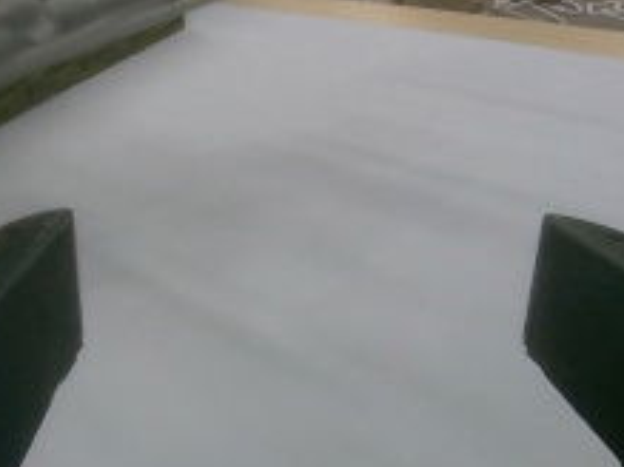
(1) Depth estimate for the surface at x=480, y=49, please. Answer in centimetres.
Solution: about 43.9 cm
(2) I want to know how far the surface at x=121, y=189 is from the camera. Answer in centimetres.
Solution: about 33.8 cm
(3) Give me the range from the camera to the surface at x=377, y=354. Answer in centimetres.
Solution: about 24.1 cm
